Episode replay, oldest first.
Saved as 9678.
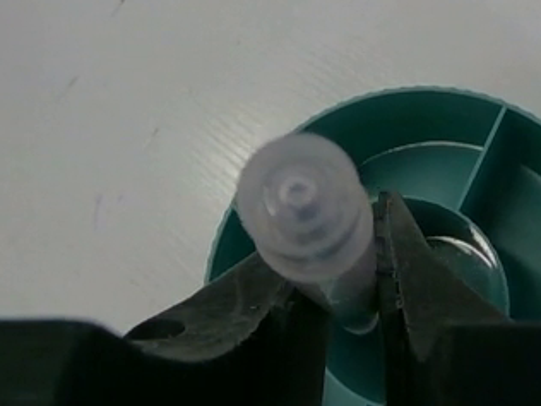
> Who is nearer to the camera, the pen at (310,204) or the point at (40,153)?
The pen at (310,204)
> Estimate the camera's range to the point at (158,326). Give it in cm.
8.2 cm
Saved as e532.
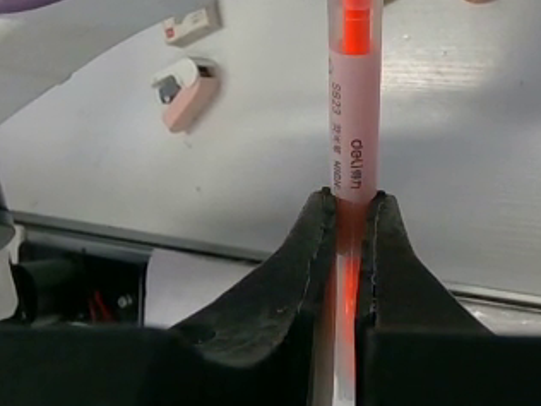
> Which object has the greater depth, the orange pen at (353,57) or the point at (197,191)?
The point at (197,191)
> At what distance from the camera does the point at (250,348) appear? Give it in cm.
7.1 cm
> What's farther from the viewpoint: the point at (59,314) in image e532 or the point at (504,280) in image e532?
The point at (59,314) in image e532
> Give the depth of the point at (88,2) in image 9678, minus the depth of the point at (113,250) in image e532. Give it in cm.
-27.5 cm
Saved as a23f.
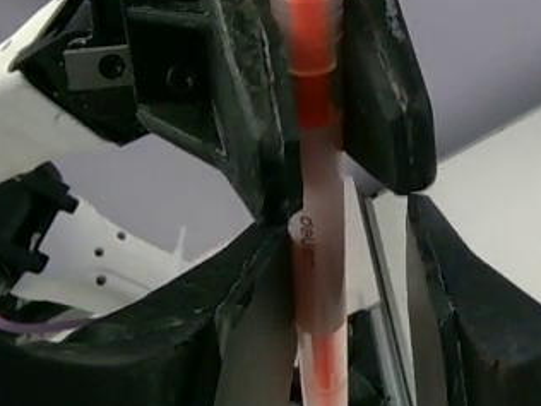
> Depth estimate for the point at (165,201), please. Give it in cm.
86.0 cm
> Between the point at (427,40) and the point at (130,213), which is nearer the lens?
The point at (427,40)
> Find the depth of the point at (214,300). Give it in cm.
9.0 cm
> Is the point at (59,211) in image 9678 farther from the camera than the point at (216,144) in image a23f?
Yes
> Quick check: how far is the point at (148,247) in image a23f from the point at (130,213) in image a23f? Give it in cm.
35.2 cm
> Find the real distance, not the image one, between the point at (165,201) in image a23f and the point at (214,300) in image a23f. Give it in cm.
77.9 cm
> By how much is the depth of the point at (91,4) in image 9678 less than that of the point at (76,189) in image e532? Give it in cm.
32.4 cm
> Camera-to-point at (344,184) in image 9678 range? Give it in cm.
8.1 cm
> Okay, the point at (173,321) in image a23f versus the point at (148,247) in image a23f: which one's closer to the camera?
The point at (173,321) in image a23f
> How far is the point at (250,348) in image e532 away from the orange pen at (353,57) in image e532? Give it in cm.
6.3 cm
